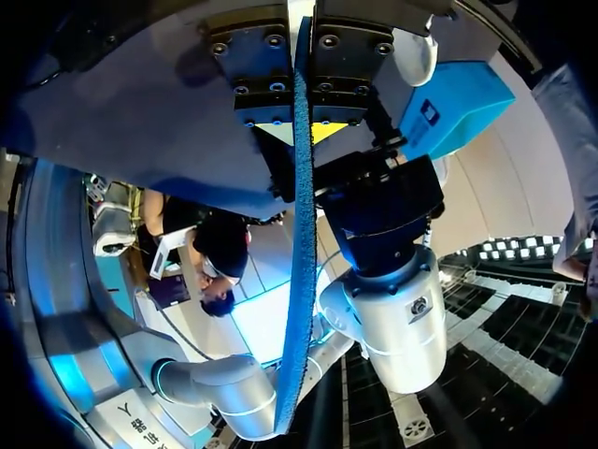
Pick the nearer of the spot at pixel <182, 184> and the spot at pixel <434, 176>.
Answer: The spot at pixel <434, 176>
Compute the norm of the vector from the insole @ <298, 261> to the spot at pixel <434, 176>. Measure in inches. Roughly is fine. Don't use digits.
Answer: Four inches
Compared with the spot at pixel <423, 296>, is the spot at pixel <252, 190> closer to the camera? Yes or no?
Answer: No
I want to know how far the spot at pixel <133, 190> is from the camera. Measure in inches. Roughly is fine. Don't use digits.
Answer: Forty-nine inches
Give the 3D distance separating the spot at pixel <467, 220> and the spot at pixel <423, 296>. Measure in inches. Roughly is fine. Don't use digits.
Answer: One hundred four inches
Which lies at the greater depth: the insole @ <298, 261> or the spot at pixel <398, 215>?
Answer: The spot at pixel <398, 215>
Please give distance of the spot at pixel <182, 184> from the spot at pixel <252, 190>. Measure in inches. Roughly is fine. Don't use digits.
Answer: Ten inches
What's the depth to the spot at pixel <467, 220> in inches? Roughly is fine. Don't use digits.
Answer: Seventy-two inches
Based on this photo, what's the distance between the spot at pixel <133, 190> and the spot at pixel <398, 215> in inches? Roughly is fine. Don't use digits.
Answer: Seventy-five inches
